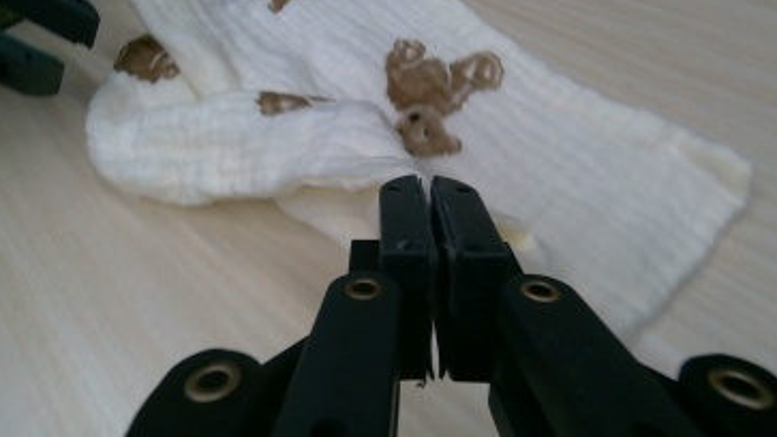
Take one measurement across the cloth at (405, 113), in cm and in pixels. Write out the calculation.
Physical size ≈ 27.9 cm
Opposite edges: (157, 40), (738, 211)
Apparent size = sqrt((738 - 157)^2 + (211 - 40)^2) = 606 px
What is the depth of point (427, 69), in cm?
24.2
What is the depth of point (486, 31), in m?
0.254
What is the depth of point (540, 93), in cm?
22.4
